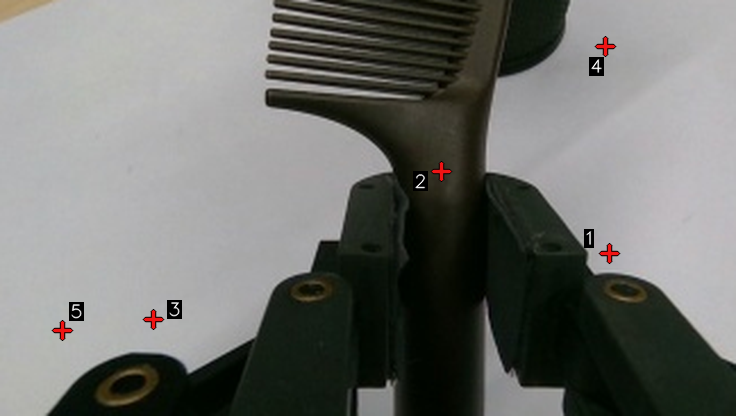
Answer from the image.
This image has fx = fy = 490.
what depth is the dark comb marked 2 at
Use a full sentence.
The camera is separated from the dark comb marked 2 by 3.8 in.
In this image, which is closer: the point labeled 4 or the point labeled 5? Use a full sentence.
From the camera's viewpoint, the closer of the point labeled 4 and the point labeled 5 is the point labeled 5.
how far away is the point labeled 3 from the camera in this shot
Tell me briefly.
The point labeled 3 is at a depth of 7.0 in.
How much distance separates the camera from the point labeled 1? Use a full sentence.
The point labeled 1 lies at roughly 6.7 in from the camera.
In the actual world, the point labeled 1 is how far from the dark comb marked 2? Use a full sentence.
Between the point labeled 1 and the dark comb marked 2, the distance is 4.2 in.
